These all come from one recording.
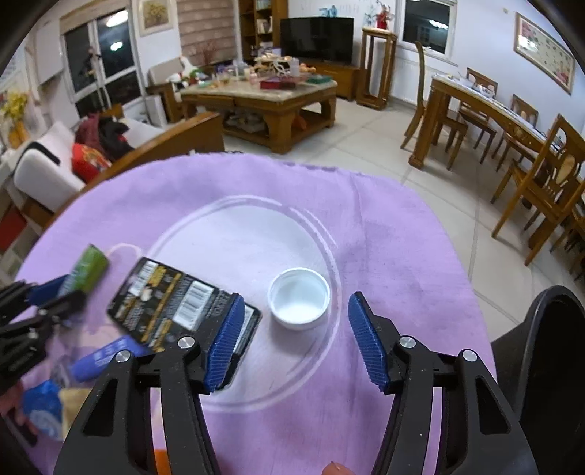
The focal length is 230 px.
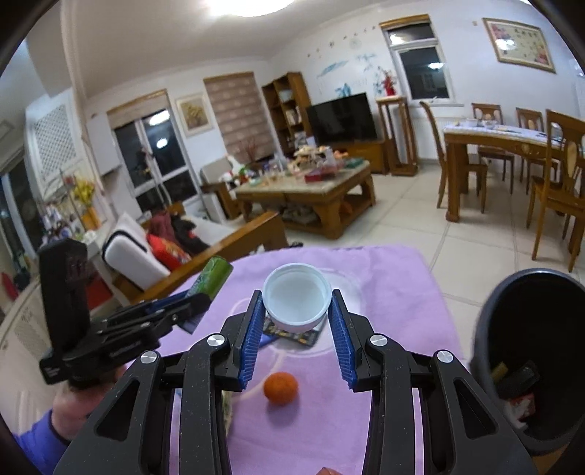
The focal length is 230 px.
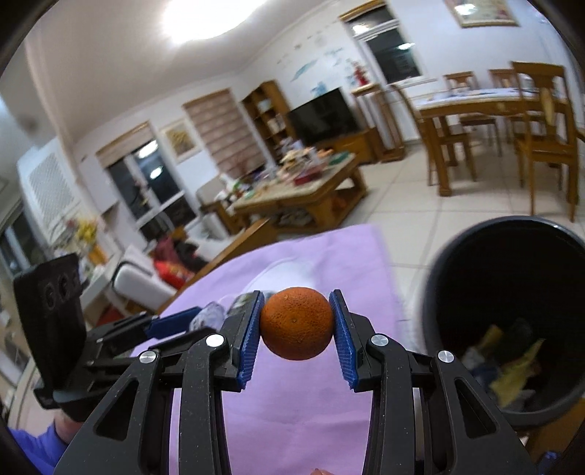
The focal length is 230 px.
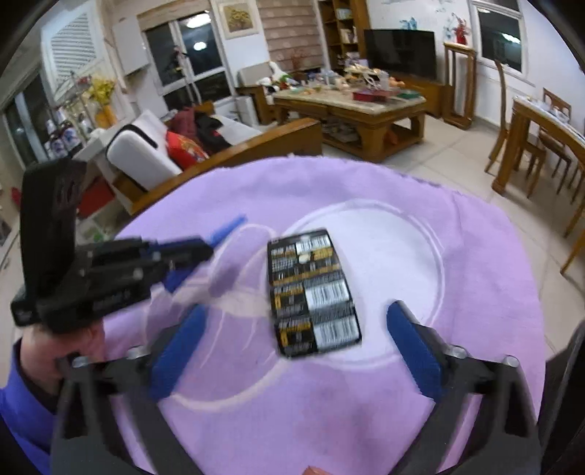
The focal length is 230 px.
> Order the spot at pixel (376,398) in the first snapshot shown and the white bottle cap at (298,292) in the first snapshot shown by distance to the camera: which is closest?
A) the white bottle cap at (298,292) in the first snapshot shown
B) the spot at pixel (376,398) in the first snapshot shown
B
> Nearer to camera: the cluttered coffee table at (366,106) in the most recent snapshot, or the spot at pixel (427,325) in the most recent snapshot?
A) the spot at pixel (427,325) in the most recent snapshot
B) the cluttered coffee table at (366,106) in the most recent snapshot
A
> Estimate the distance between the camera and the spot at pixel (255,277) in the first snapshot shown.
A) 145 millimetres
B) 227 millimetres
A
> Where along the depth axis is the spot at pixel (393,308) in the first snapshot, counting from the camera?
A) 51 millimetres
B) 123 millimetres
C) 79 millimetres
B
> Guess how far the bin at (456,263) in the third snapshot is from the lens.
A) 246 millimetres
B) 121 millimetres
A
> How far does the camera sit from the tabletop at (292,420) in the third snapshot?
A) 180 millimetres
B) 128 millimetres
A
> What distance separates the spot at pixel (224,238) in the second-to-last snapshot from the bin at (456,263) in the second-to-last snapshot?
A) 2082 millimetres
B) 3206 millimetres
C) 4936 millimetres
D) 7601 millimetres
B
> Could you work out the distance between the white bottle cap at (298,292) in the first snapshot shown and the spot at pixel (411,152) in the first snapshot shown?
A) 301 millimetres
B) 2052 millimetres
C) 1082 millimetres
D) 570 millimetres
B
